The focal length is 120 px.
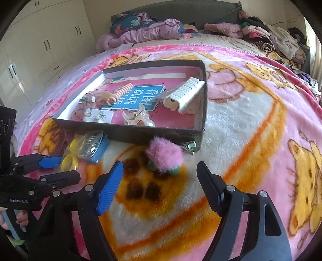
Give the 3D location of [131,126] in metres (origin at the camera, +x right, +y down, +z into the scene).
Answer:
(-0.030, -0.006, 0.133)

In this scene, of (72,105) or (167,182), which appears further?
(72,105)

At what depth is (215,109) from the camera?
18.5 cm

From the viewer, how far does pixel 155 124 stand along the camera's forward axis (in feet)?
0.593

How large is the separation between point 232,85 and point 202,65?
0.271ft

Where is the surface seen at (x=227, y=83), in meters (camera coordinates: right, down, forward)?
(0.151, -0.110, 0.234)

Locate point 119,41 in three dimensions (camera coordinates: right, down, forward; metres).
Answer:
(-0.445, -1.024, 1.055)

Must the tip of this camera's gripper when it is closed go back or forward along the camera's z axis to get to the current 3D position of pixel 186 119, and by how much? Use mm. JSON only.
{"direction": "forward", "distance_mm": 49}

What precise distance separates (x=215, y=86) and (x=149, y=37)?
1179mm

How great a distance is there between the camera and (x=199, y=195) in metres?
0.108

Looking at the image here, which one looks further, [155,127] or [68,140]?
[68,140]

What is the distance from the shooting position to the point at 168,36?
0.887 meters

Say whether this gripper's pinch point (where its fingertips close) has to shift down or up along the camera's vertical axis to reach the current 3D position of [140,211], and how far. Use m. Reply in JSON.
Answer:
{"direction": "down", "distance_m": 0.048}

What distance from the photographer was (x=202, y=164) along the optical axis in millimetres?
103

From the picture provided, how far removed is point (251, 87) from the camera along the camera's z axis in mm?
212

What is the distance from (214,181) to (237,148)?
0.248 feet

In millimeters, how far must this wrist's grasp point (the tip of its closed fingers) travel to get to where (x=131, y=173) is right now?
37

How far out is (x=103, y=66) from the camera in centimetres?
49.8

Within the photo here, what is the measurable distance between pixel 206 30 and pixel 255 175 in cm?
177.5

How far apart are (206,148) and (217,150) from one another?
0.53 inches

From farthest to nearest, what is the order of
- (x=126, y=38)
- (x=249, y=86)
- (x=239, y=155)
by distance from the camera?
(x=126, y=38) → (x=249, y=86) → (x=239, y=155)

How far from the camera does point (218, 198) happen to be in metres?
0.063

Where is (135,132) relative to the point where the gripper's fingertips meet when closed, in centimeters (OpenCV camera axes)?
(-2.9, -3.6, 1.0)

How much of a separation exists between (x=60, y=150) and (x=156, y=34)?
4.235 ft

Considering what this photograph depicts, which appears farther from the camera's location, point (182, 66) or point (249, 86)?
point (182, 66)

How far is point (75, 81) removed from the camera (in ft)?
1.584

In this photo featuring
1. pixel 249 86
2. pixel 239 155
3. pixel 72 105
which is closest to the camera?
pixel 239 155
